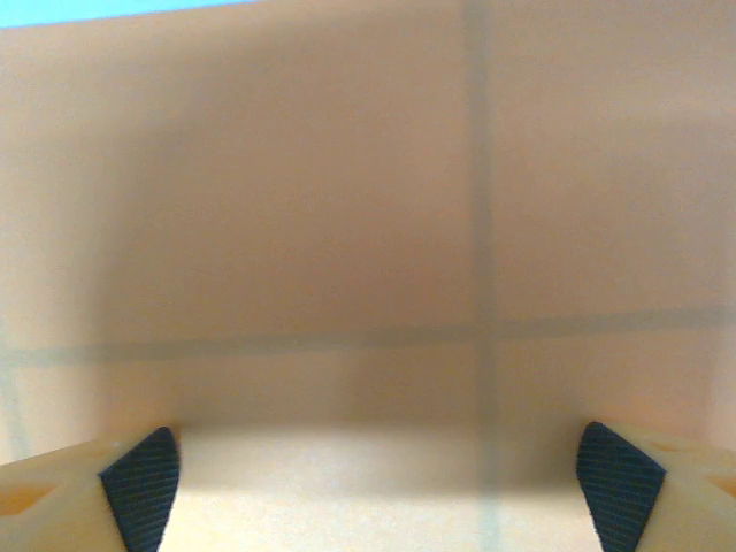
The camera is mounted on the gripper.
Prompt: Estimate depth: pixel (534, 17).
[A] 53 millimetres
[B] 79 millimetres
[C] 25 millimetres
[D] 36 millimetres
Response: B

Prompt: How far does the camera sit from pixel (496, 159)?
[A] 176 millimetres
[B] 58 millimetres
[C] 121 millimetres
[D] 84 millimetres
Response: D

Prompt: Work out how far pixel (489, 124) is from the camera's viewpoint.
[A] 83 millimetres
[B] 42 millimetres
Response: A

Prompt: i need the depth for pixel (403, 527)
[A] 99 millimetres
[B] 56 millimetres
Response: A

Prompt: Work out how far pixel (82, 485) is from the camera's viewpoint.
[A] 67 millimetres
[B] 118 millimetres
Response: A

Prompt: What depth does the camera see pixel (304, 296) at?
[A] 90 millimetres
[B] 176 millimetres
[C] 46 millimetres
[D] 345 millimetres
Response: A

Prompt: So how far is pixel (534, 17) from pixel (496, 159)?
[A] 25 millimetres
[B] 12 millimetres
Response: A

